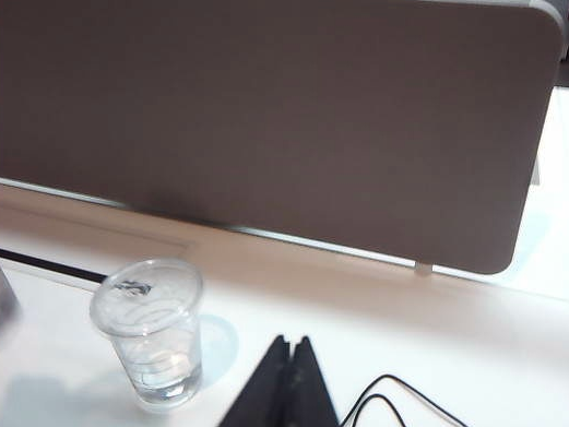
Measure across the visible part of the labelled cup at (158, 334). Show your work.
Actual size ~ 8.8 cm
Endpoints: (104, 334), (200, 334)
Apparent size = 200 - 104 = 96 px
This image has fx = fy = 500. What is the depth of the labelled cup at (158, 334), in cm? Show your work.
Depth = focal length * actual size / apparent size = 500 * 8.8 / 96 = 45.8 cm
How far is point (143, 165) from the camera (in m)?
0.69
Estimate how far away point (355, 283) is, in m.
0.63
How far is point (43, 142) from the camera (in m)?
0.73
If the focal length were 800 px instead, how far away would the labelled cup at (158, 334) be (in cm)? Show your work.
Depth = focal length * actual size / apparent size = 800 * 8.8 / 96 = 73.3 cm
